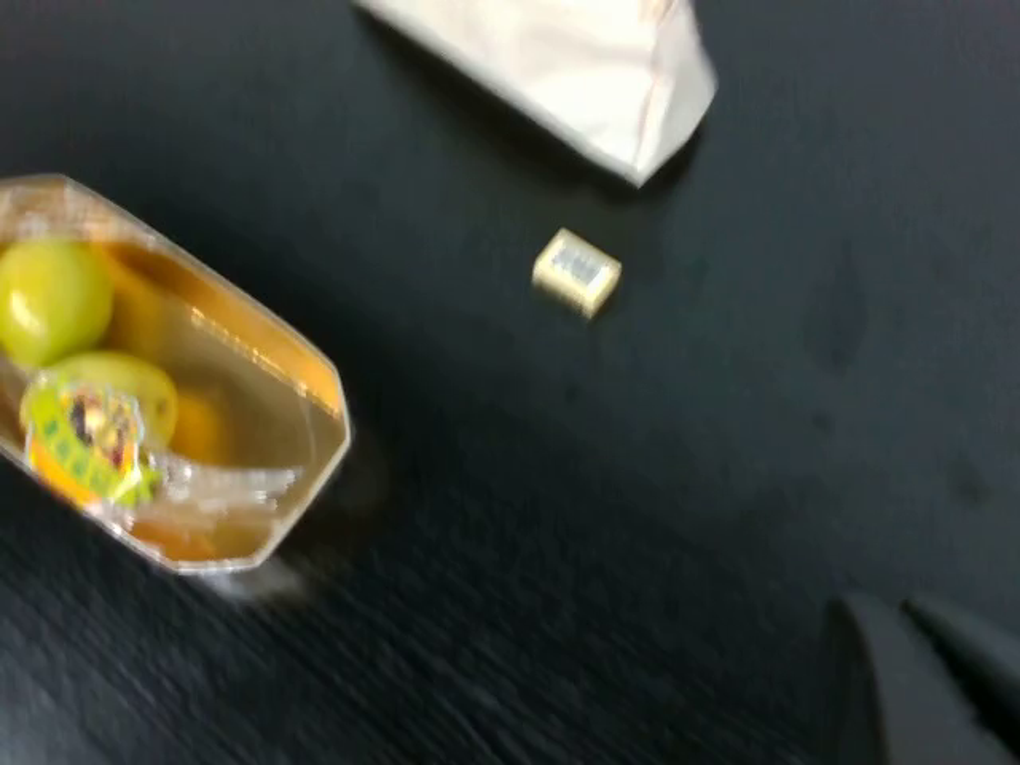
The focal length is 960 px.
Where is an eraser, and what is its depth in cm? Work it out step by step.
Pixel: (576, 271)
Edge pixels: (542, 252), (609, 294)
Span in pixels = √((609 - 542)² + (294 - 252)²) = 79 px
Actual span ≈ 3.7 cm
Depth = focal length × actual span / span in pixels = 960 × 3.7 / 79 = 45.0 cm
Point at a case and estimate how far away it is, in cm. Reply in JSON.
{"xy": [572, 66], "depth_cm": 45.2}
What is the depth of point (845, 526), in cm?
40.7
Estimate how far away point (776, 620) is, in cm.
39.2
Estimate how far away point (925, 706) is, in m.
0.092
